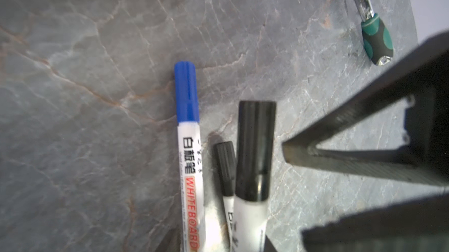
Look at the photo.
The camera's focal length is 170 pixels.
**Question:** Compared with the pen at (193, 229), does the black cap at (223, 148) have more room between it and the photo's top edge?
**Answer:** no

**Question:** If you spun the picture half a turn, which of the black cap at (223, 148) or the pen at (193, 229) would sit higher in the frame?
**Answer:** the pen

